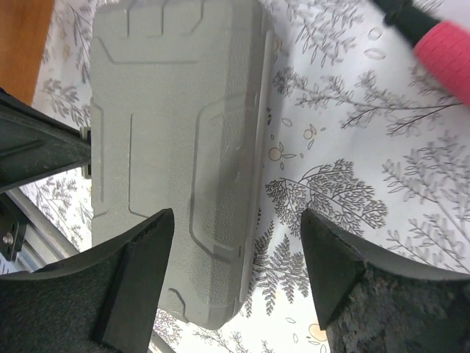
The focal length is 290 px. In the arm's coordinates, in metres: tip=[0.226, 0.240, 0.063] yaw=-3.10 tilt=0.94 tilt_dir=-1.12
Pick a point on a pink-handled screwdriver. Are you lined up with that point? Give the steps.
Pink-handled screwdriver: pixel (439, 42)
Going straight down, the gripper lands at: (257, 209)
Offset right in the picture ≈ 0.090 m
Offset up in the picture ≈ 0.082 m
Picture right, in the arm's axes = (cos(yaw), sin(yaw)) = (cos(-3.10), sin(-3.10)) = (-0.999, -0.042)
Picture up, in the arm's axes = (-sin(yaw), cos(yaw)) = (0.042, -0.999)
Move = offset right · picture right + offset up · picture up = 0.090 · (-0.999, -0.042) + 0.082 · (0.042, -0.999) = (-0.086, -0.086) m
New position = tip + move = (0.226, 0.240) + (-0.086, -0.086) = (0.140, 0.154) m
Distance to move = √((-0.086)² + (-0.086)²) = 0.122 m
Lined up (within 0.02 m)? 0.122 ≥ 0.02, so no
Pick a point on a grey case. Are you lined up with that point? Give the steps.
Grey case: pixel (180, 66)
Going straight down, the gripper lands at: (257, 209)
Offset right in the picture ≈ -0.036 m
Offset up in the picture ≈ 0.083 m
Picture right, in the arm's axes = (cos(yaw), sin(yaw)) = (cos(-3.10), sin(-3.10)) = (-0.999, -0.042)
Picture up, in the arm's axes = (-sin(yaw), cos(yaw)) = (0.042, -0.999)
Move = offset right · picture right + offset up · picture up = -0.036 · (-0.999, -0.042) + 0.083 · (0.042, -0.999) = (0.039, -0.081) m
New position = tip + move = (0.226, 0.240) + (0.039, -0.081) = (0.265, 0.159) m
Distance to move = √(0.039² + (-0.081)²) = 0.090 m
Lined up (within 0.02 m)? 0.090 ≥ 0.02, so no
